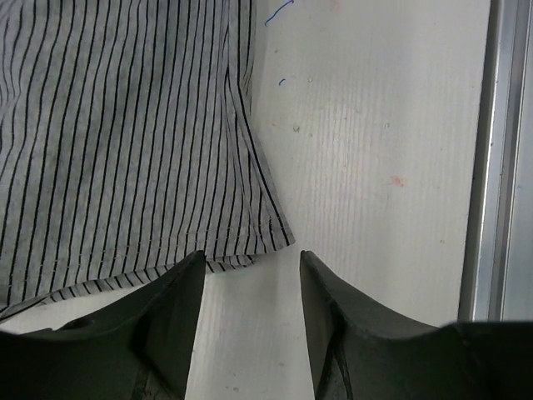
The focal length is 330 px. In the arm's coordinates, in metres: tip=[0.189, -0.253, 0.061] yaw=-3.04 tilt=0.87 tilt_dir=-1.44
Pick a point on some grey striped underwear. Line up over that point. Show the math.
Grey striped underwear: pixel (134, 168)
Going straight down, the gripper lands at: (258, 246)
Offset right in the picture ~ -0.074 m
Offset up in the picture ~ 0.045 m
Picture right, in the arm's axes = (cos(yaw), sin(yaw)) = (cos(-3.04), sin(-3.04)) = (-0.995, -0.101)
Picture up, in the arm's axes = (-sin(yaw), cos(yaw)) = (0.101, -0.995)
Move = offset right * picture right + offset up * picture up = -0.074 * (-0.995, -0.101) + 0.045 * (0.101, -0.995) = (0.078, -0.037) m
New position = tip + move = (0.189, -0.253) + (0.078, -0.037) = (0.267, -0.290) m
Distance to move = sqrt(0.078**2 + (-0.037)**2) = 0.086 m
Lined up already (within 0.02 m)? 0.086 >= 0.02, so no
